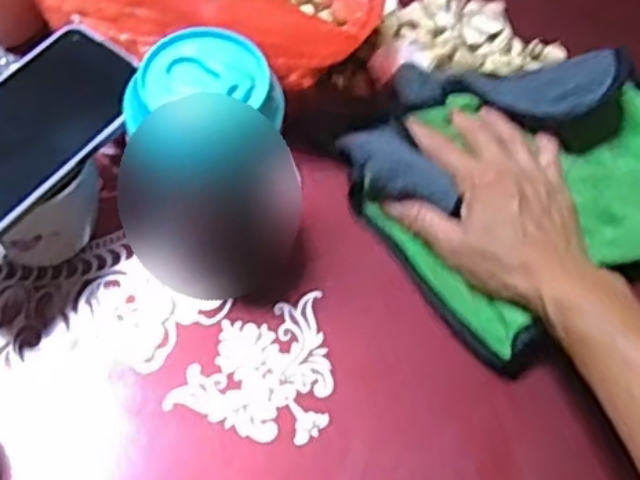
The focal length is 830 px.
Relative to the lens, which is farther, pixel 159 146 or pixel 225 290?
pixel 225 290

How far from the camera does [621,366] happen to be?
0.437 metres

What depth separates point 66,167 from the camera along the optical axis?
1.430 feet

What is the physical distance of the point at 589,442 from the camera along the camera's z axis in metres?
0.487

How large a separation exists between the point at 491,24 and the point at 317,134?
0.164m

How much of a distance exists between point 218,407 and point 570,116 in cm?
29.3

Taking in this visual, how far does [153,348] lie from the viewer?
485 mm

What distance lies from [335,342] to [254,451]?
0.082m

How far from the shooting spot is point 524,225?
19.58 inches

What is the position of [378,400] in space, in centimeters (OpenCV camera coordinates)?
(3.1, 9.2, 49.1)

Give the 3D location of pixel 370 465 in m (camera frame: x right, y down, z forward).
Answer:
(0.025, 0.125, 0.475)

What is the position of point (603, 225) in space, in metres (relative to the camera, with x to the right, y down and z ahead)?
(0.173, -0.010, 0.546)

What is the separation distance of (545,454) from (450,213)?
147 mm

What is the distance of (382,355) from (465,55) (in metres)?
0.237

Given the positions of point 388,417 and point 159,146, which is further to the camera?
point 388,417

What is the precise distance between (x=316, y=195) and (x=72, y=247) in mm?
163

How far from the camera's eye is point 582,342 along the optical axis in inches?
17.85

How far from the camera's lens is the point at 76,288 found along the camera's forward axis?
49.8 centimetres

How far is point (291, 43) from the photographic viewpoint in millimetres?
518

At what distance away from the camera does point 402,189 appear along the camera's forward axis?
0.522 meters
